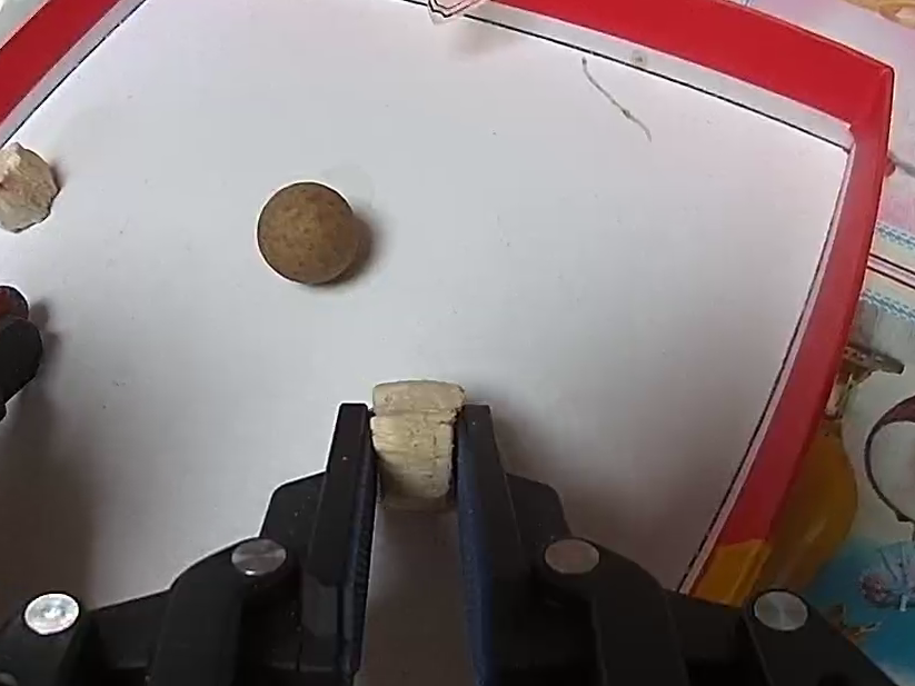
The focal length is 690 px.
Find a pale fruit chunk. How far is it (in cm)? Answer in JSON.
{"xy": [417, 441], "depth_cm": 11.3}
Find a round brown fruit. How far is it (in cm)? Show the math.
Position in the image: (311, 232)
Endpoints: (272, 197), (350, 276)
Span in the image = sqrt((350 - 272)**2 + (276 - 197)**2) = 111 px
Physical span ~ 2.4 cm
Distance = focal length * physical span / span in the image = 690 * 2.4 / 111 = 14.9 cm
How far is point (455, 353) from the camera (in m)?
0.142
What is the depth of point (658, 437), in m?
0.123
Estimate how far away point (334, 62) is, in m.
0.201
